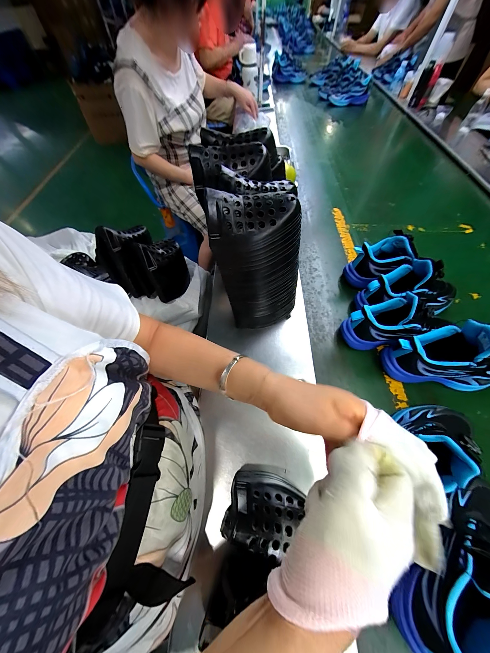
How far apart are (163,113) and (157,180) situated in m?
0.282

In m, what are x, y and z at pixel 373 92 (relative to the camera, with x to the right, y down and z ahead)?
(0.960, -1.745, 1.590)

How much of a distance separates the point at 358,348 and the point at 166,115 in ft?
3.562

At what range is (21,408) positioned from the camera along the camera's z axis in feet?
0.438

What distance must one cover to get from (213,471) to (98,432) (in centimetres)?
26.1

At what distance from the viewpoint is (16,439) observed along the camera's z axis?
5.04 inches

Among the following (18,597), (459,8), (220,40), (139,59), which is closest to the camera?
(18,597)

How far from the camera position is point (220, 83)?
3.311 ft

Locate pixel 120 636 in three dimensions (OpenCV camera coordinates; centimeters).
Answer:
(-13.7, 34.1, 23.4)

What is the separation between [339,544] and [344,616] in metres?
0.030

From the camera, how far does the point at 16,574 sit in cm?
11.8

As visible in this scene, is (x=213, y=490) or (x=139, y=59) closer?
(x=213, y=490)

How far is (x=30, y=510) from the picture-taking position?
0.121m

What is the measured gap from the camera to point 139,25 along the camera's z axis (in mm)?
715

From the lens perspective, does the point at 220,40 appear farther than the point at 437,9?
Yes

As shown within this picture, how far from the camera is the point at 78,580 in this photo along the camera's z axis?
0.138m

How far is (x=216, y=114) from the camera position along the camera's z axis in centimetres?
162.4

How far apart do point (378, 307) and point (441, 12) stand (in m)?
2.057

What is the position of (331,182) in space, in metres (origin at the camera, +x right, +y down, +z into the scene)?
(0.359, -0.600, 0.890)

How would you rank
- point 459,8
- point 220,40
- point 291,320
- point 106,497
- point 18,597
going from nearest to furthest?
point 18,597 < point 106,497 < point 291,320 < point 459,8 < point 220,40

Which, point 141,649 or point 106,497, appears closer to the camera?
point 106,497

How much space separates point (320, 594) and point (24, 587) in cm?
16.5

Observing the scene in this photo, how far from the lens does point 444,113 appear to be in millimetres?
1173
